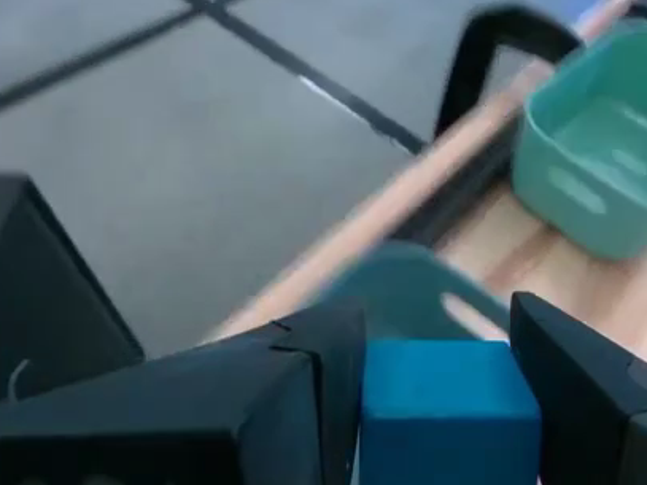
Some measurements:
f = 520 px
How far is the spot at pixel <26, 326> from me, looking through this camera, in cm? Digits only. 66.0
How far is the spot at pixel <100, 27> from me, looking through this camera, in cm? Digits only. 179.3
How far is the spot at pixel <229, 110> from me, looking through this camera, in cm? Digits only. 156.6
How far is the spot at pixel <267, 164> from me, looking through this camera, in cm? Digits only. 144.3
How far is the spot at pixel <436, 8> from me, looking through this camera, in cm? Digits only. 191.5
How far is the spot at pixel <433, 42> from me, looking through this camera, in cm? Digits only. 179.1
